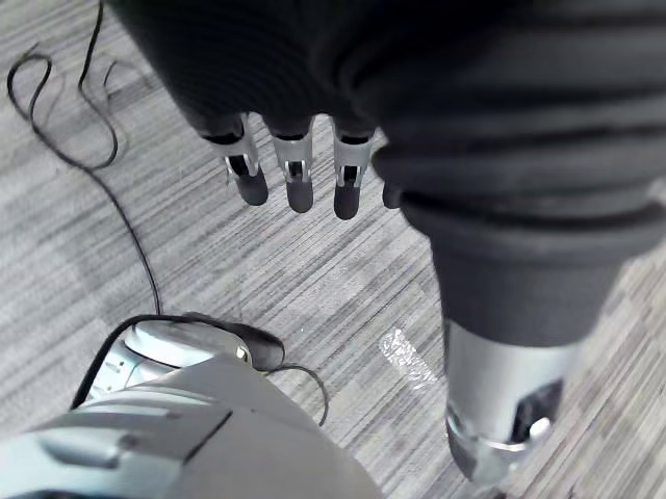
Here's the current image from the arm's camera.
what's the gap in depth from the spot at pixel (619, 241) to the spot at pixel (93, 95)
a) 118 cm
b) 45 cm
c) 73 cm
b
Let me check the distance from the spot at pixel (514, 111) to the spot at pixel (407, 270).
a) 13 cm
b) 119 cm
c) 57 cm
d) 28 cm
c
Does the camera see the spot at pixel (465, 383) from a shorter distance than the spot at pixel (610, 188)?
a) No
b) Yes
a
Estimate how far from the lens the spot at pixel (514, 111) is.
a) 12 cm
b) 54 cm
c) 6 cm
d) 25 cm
c
